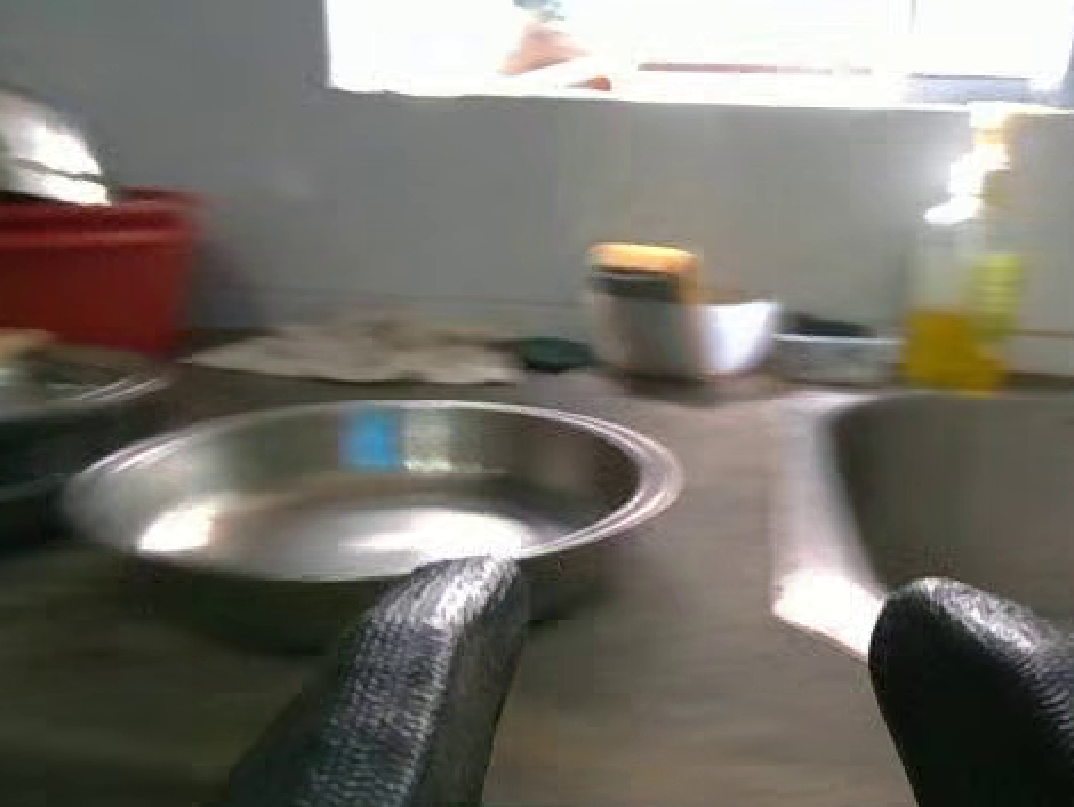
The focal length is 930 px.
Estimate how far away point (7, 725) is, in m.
0.229
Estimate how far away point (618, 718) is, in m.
0.242
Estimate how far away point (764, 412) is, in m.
0.570
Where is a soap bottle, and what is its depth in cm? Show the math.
Location: (967, 268)
Endpoints: (954, 387), (986, 103)
Span in pixels = √((986 - 954)² + (387 - 103)²) = 286 px
True span ≈ 19.0 cm
Depth = focal length × true span / span in pixels = 930 × 19.0 / 286 = 61.8 cm
